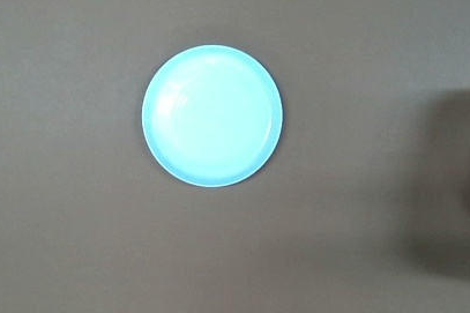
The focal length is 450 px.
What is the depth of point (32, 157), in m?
0.628
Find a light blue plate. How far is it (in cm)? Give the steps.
Position in the image: (211, 111)
Endpoints: (212, 45), (212, 186)
Size in pixels = 186 - 45 = 141 px
Real size ~ 18.6 cm
Depth = focal length * real size / size in pixels = 450 * 18.6 / 141 = 59.4 cm
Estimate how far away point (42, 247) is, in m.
0.643
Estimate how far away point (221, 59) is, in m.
0.589
